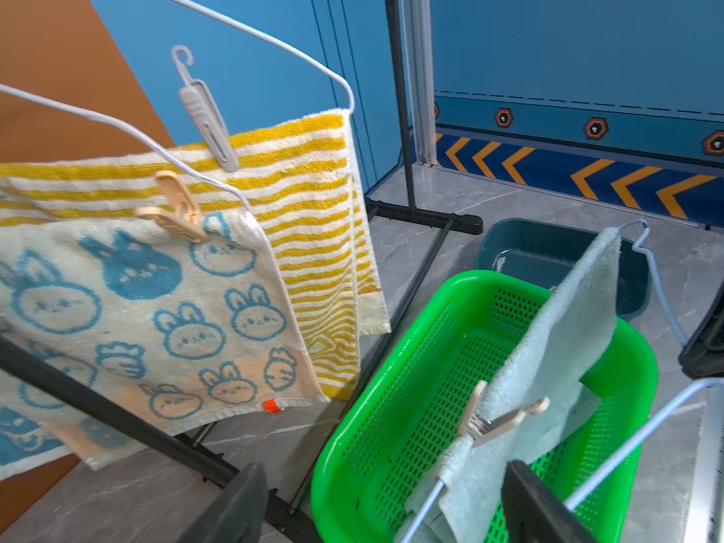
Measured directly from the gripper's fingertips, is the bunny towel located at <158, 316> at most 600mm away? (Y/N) Y
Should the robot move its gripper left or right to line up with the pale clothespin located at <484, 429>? right
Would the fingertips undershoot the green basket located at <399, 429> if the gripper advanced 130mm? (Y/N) Y
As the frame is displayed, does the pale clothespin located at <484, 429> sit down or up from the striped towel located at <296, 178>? down
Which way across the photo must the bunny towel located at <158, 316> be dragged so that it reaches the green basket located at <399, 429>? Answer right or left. right
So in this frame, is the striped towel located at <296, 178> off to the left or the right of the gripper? left
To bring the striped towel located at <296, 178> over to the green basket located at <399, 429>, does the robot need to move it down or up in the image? down
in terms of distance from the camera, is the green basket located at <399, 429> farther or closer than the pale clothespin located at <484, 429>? farther
